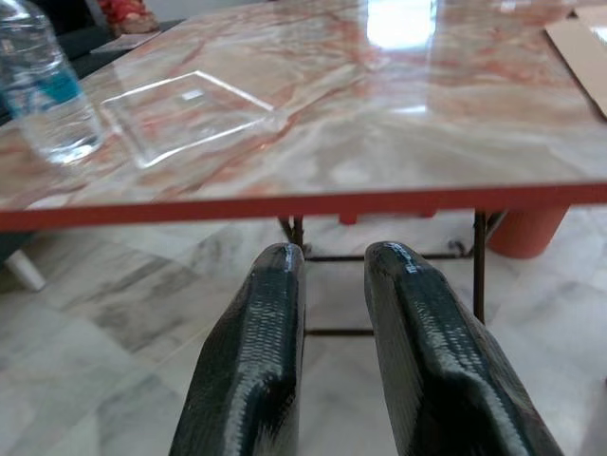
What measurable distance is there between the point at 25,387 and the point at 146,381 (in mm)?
322

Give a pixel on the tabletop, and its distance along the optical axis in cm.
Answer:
(398, 105), 33.6 cm

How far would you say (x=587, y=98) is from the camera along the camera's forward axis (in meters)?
0.300

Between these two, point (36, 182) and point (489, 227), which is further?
point (489, 227)

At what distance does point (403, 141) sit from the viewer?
0.285 meters

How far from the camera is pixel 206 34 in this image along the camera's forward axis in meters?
0.723

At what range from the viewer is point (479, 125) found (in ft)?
0.948

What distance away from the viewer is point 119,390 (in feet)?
3.147

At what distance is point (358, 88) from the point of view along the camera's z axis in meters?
0.383

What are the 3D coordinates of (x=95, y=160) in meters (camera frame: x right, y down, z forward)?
(-0.179, -0.056, 0.333)

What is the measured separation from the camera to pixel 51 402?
0.956 metres

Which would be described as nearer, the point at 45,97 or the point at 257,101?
the point at 45,97

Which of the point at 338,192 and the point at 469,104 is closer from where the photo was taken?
the point at 338,192

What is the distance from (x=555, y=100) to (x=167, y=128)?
0.334 m

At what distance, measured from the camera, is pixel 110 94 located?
480mm

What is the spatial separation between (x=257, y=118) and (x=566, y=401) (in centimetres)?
90.3

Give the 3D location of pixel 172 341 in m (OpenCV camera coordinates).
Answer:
(-0.362, 0.318, 1.062)

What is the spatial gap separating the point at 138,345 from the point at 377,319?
1.126 meters
